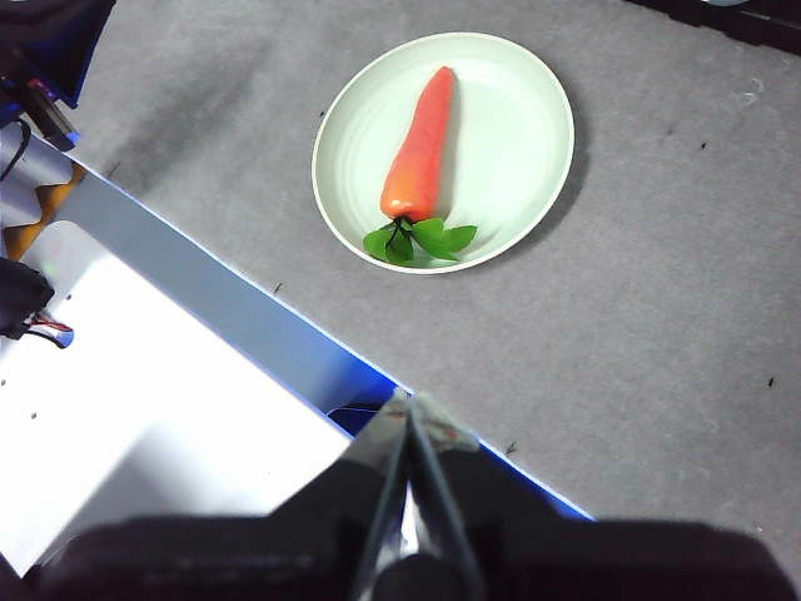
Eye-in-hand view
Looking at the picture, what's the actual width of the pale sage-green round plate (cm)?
19.9 centimetres
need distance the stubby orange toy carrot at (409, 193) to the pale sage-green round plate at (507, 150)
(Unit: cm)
8.8 centimetres
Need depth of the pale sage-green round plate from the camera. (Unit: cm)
43.1 centimetres
